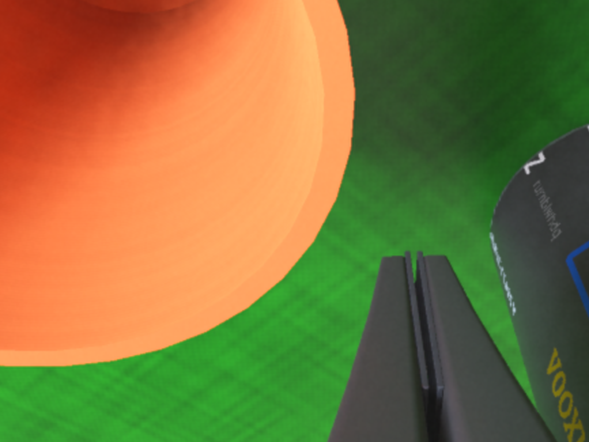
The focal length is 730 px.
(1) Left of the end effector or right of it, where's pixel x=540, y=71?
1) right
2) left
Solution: 1
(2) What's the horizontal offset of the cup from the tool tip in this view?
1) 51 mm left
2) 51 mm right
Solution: 1
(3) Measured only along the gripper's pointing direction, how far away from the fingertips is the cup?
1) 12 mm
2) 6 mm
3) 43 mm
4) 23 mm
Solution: 3
